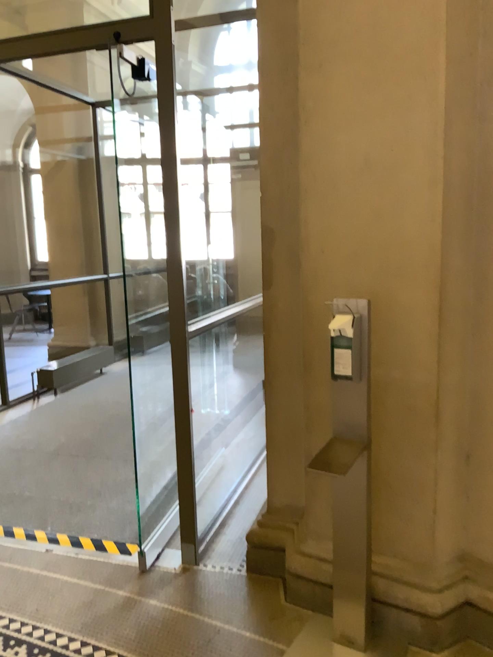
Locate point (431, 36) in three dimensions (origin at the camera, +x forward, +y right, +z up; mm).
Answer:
(1852, 618, 977)

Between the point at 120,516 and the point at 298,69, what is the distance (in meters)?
2.52

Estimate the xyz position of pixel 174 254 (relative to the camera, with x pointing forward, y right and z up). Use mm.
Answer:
(2502, -331, 329)

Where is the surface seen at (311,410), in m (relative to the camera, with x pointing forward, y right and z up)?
(2.33, 0.27, -0.36)

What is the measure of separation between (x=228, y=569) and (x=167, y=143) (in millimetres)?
2007

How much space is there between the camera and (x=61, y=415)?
4961mm

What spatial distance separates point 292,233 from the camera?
2.38m

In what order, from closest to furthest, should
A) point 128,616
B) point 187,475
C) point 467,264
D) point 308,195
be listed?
point 467,264 → point 308,195 → point 128,616 → point 187,475

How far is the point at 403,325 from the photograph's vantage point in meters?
2.04

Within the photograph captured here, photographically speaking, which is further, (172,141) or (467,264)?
(172,141)

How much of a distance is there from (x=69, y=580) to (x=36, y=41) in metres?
2.50

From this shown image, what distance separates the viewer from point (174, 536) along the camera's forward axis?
114 inches

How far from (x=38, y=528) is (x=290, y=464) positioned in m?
1.53

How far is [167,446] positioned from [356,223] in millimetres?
2664

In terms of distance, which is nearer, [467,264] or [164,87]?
[467,264]

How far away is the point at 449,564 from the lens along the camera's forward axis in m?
2.17

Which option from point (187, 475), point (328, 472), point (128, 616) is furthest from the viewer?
point (187, 475)

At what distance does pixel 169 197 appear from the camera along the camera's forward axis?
2.41m

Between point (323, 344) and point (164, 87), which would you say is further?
point (164, 87)

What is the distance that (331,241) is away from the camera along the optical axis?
2145 millimetres

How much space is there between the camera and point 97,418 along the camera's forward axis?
4859mm

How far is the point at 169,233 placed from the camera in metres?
2.48

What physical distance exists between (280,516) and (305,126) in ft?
5.74
